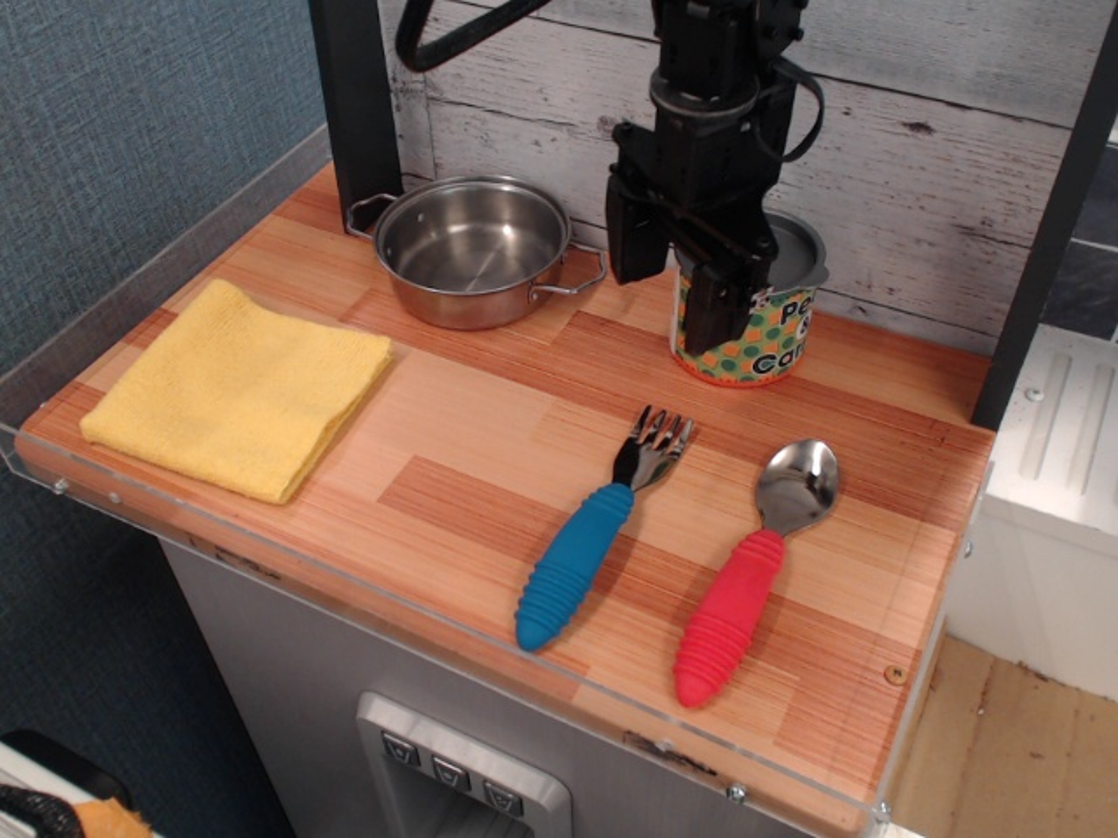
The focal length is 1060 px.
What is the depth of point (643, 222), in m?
0.471
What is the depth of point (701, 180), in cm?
40.5
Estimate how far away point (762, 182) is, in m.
0.424
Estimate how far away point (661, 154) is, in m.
0.414
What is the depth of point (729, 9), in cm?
35.7
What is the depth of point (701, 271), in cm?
41.4
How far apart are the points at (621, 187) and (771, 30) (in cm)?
10.1
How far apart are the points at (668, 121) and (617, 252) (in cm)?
8.1
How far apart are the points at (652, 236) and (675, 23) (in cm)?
11.8
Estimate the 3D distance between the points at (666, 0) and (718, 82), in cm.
3.3
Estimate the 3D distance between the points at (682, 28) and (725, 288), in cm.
9.8
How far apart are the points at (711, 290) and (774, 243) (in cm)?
3.0
